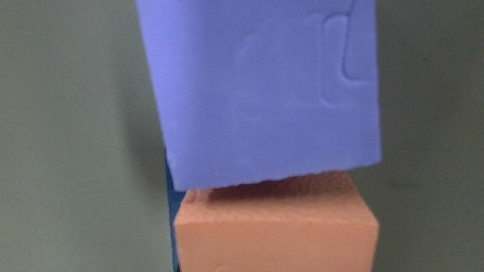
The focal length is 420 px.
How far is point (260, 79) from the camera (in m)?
0.102
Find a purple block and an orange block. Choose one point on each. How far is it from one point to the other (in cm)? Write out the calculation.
Purple block: at (261, 51), depth ≈ 10.0 cm
Orange block: at (275, 254), depth ≈ 11.7 cm
Gap in the image plane ≈ 5.2 cm
Depth gap = 11.7 - 10.0 = 1.7 cm
Total distance = √(gap in the image plane² + depth gap²) = √(5.2² + 1.7²) = 5.5 cm
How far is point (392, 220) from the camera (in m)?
0.173
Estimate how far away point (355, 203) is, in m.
0.121
